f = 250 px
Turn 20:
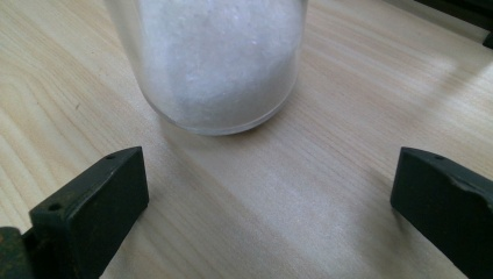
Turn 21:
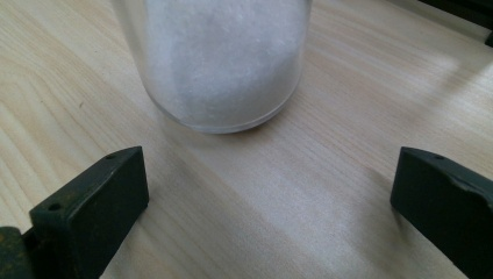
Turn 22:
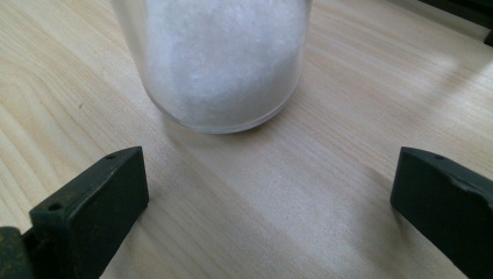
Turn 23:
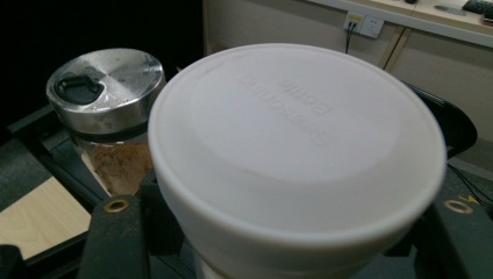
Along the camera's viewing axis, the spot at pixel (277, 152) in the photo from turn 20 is 12 cm out.
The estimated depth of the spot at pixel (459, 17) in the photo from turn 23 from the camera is 106 cm.
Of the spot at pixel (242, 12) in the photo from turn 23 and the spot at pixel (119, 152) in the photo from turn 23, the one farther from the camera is the spot at pixel (242, 12) in the photo from turn 23.
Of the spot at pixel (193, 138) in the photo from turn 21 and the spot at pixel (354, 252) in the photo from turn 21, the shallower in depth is the spot at pixel (354, 252) in the photo from turn 21.
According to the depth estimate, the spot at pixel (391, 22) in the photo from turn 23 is 116 cm from the camera.
